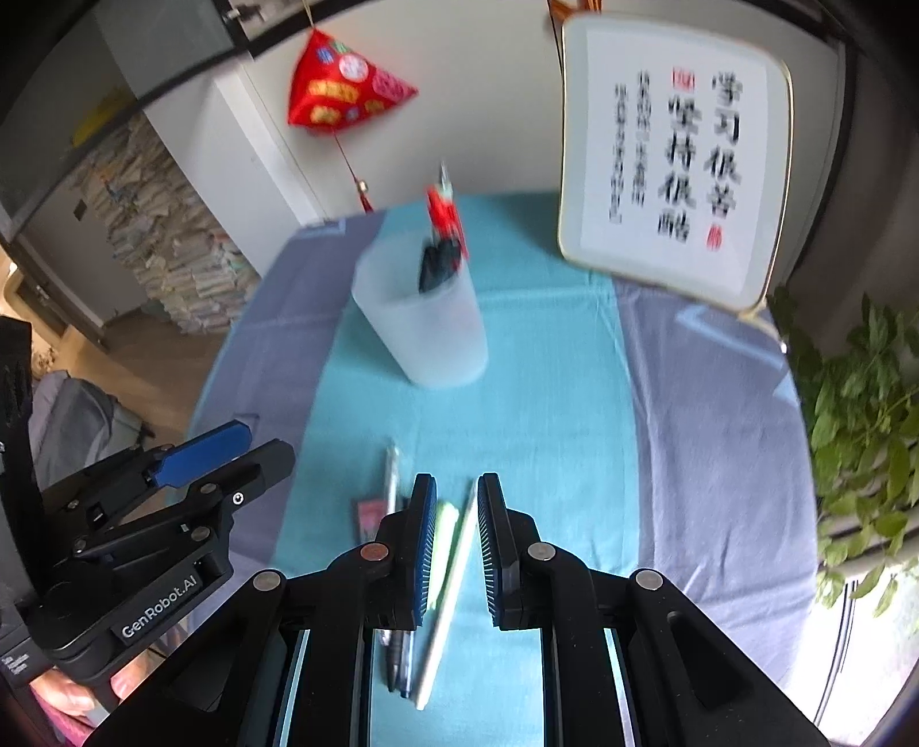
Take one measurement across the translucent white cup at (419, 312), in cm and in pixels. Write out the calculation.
Physical span ≈ 6.4 cm
Edge pixels: (372, 326), (475, 296)
Apparent span = √((475 − 372)² + (326 − 296)²) = 107 px
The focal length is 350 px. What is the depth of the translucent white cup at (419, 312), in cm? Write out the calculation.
Distance = focal length × physical span / apparent span = 350 × 6.4 / 107 = 20.9 cm
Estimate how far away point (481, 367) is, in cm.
25.9
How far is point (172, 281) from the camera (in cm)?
102.1
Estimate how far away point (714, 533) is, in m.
0.165
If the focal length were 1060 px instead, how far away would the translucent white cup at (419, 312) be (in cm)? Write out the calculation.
Distance = focal length × physical span / apparent span = 1060 × 6.4 / 107 = 63.4 cm
